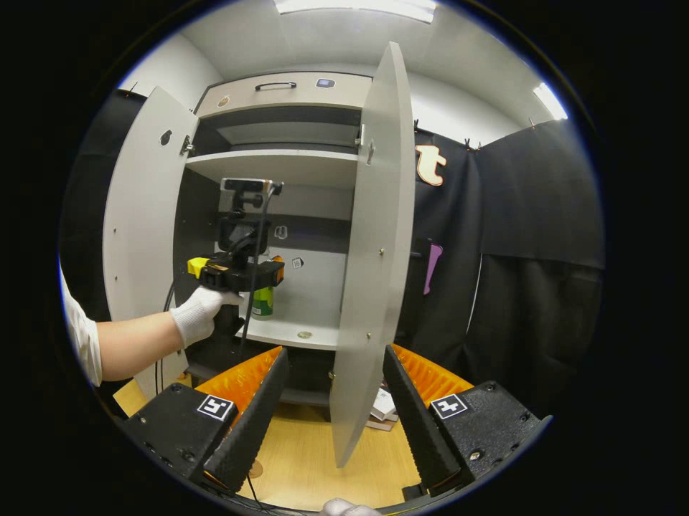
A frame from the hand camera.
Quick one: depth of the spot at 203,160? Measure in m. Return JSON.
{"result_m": 0.375}
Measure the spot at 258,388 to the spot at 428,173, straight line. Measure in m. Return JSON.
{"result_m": 1.187}
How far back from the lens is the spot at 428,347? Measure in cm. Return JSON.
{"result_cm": 109.3}
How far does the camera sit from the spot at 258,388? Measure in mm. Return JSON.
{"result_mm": 86}
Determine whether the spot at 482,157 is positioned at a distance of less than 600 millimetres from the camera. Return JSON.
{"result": false}
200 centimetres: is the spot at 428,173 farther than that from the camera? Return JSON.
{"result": false}
